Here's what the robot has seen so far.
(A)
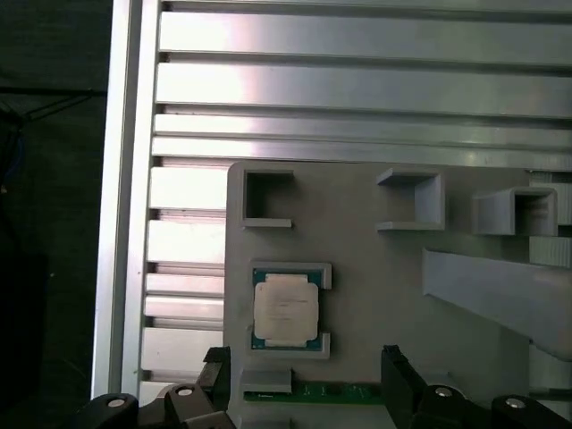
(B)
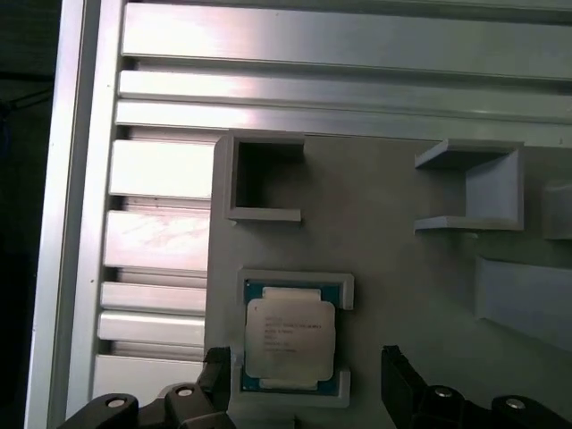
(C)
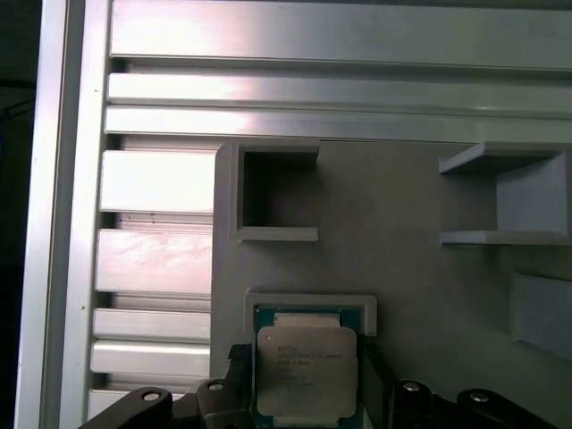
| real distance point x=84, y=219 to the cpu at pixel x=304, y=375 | 0.131m |
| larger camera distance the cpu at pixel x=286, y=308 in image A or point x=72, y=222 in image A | point x=72, y=222 in image A |
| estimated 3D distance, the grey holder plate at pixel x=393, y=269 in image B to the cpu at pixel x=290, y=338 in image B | 0.064m |
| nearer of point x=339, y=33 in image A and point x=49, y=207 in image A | point x=339, y=33 in image A |
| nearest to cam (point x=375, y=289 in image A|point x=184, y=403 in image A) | point x=184, y=403 in image A |
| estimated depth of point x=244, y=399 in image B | 0.173m |
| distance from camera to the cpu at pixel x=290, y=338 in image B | 0.171m |
